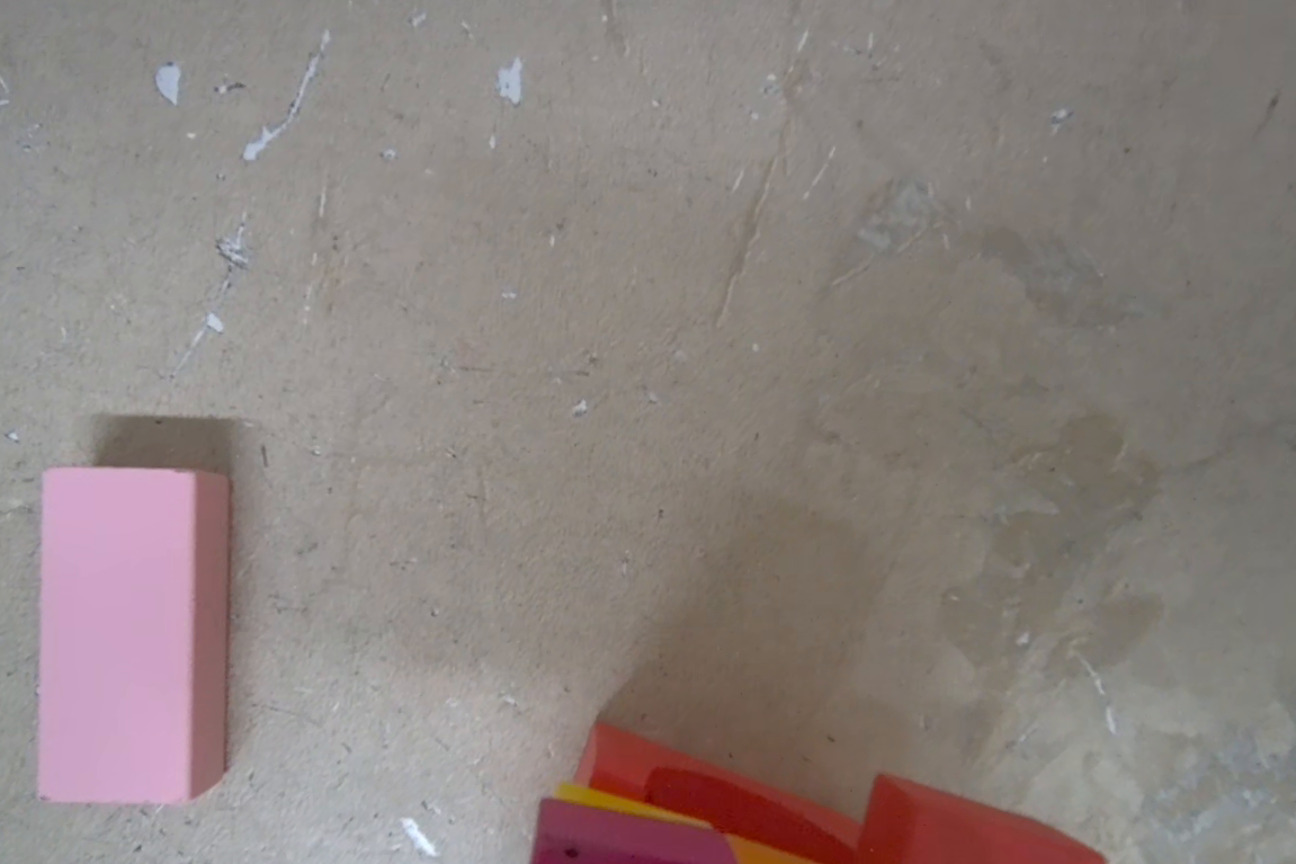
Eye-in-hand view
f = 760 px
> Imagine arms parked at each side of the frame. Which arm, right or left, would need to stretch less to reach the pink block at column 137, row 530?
left
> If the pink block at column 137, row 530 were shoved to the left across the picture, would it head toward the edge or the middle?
the edge
